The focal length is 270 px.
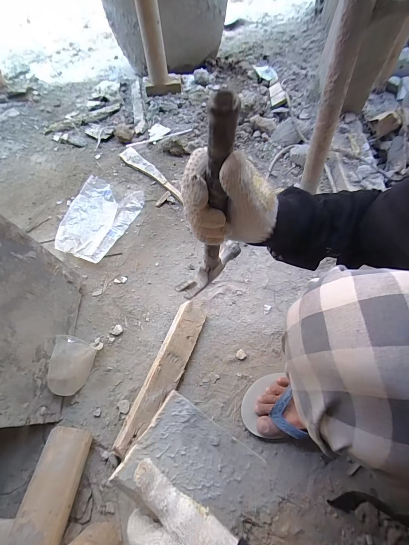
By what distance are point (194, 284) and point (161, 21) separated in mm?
1050

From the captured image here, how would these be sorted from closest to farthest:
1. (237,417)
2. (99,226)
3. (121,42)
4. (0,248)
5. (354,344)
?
1. (354,344)
2. (0,248)
3. (237,417)
4. (99,226)
5. (121,42)

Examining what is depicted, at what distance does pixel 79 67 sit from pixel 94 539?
5.694 ft

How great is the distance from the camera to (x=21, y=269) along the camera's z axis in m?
0.456

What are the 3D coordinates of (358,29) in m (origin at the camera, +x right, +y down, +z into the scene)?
(0.234, -0.370, 0.419)

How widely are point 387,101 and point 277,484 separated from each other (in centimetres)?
114.4

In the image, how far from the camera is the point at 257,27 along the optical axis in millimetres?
1306

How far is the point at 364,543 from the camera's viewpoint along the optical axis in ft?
1.346

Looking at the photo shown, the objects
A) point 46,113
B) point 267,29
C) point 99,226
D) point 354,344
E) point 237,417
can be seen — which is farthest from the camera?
point 267,29

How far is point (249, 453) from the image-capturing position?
0.943 feet

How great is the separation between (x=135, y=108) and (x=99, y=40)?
2.681 feet

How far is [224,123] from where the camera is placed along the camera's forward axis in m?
0.189

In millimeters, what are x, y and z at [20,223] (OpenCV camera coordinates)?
(-512, -135, 747)

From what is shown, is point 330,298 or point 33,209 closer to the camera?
point 330,298

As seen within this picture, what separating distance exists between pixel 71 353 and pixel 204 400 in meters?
0.267

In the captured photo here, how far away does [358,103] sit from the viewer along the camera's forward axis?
766mm

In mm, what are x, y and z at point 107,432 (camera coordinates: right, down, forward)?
(-179, 294, 488)

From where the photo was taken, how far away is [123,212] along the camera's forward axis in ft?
2.414

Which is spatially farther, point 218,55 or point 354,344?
point 218,55

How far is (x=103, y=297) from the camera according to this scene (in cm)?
62.7

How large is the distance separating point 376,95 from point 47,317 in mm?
1187

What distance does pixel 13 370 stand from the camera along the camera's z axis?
0.417 metres

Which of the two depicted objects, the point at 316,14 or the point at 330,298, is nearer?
the point at 330,298
